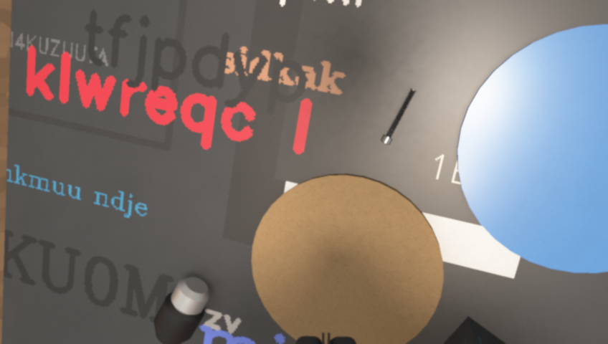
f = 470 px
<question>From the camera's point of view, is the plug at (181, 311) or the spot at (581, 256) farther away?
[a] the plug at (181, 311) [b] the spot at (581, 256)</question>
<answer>[a]</answer>
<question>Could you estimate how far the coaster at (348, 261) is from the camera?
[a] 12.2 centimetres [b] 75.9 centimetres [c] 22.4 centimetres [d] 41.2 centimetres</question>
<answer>[c]</answer>
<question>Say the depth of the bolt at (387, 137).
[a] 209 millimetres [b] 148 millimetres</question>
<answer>[a]</answer>
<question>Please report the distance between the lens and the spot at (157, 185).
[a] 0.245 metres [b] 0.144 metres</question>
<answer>[a]</answer>
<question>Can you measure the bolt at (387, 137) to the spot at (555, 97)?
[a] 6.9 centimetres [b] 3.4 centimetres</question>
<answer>[a]</answer>
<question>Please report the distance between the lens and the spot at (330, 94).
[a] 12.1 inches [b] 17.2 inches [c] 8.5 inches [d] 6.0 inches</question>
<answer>[c]</answer>
